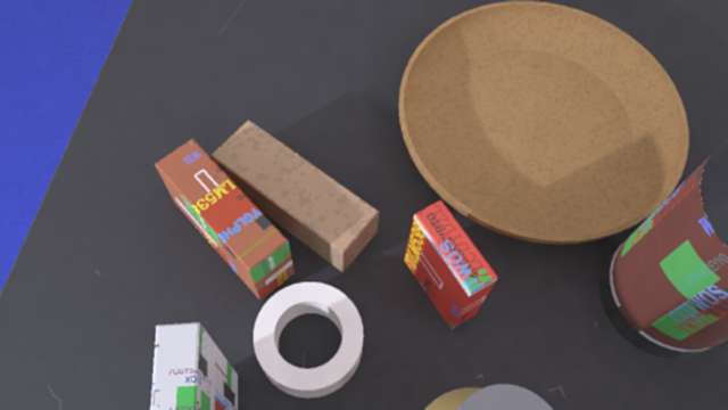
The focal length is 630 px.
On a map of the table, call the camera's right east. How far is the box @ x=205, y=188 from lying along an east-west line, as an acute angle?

47 deg

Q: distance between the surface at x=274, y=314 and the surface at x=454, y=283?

3 inches

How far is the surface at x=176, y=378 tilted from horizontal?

0 deg

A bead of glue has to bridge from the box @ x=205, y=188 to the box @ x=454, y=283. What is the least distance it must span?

2 inches

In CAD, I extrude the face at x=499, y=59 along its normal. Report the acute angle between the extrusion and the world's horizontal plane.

90 deg

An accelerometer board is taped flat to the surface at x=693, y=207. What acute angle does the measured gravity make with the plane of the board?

0 deg

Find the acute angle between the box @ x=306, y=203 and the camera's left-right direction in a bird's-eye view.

38 deg

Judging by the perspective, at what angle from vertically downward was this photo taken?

27 deg

